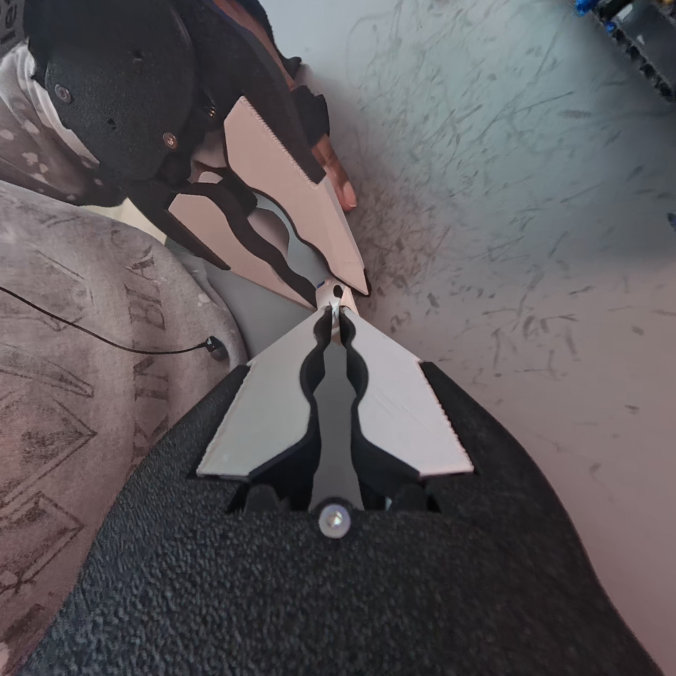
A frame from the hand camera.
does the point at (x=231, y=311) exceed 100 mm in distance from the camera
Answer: yep
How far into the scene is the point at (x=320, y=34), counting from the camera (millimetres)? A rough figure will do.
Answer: 179
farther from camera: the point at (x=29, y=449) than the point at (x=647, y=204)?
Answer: yep
